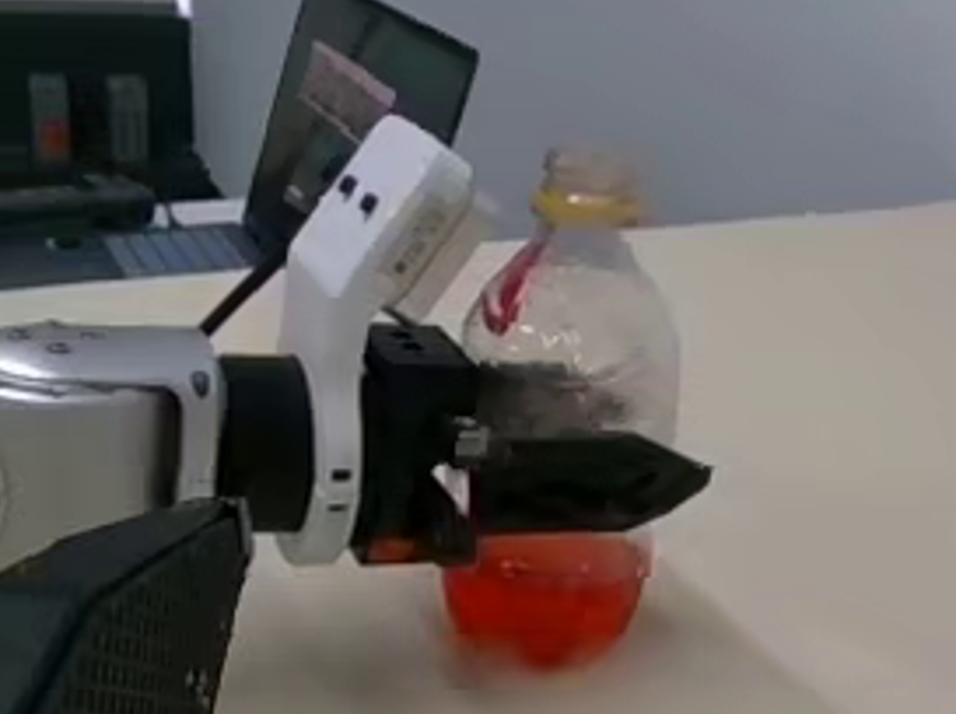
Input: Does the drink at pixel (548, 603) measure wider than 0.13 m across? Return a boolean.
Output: false
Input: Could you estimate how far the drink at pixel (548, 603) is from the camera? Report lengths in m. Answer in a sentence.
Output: It's roughly 0.388 m from the lens.
